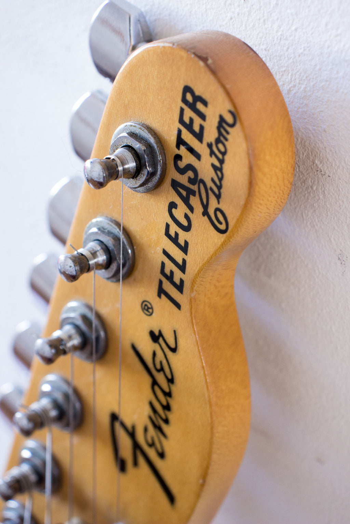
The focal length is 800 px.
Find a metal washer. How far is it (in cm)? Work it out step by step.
Pixel: (144, 154)
Endpoints: (129, 122), (154, 188)
Apparent size = √((154 − 129)² + (188 − 122)²) = 71 px
True size ≈ 1.6 cm
Distance from the camera = focal length × true size / apparent size = 800 × 1.6 / 71 = 18.0 cm
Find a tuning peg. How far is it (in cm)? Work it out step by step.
Pixel: (130, 160)
Endpoints: (86, 179), (161, 145)
Apparent size = √((161 − 86)² + (179 − 145)²) = 82 px
True size ≈ 1.9 cm
Distance from the camera = focal length × true size / apparent size = 800 × 1.9 / 82 = 18.5 cm
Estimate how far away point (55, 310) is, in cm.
22.8
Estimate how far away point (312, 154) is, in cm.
18.6
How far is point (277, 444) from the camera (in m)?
0.228
